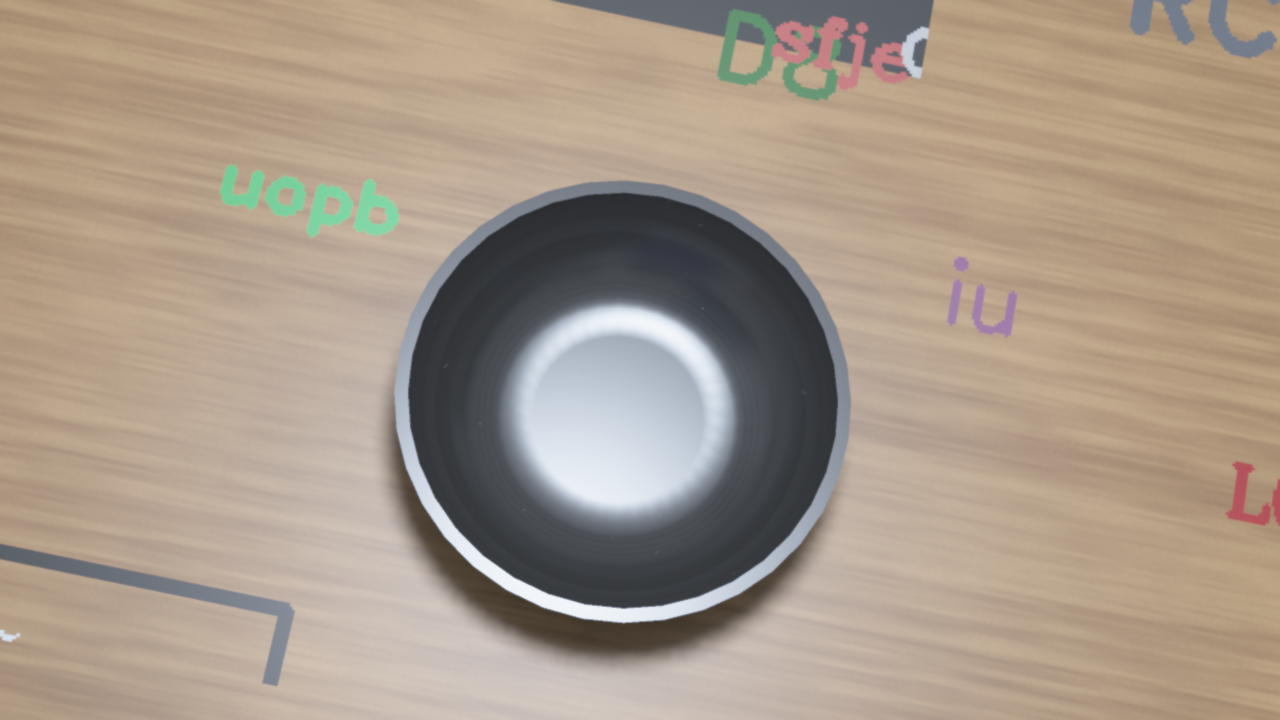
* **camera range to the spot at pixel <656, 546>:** 24.7 inches
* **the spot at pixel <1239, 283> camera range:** 26.1 inches
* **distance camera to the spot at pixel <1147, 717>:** 24.8 inches
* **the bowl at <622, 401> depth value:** 25.1 inches
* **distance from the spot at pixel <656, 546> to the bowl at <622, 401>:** 1.4 inches
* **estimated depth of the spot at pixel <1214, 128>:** 26.5 inches
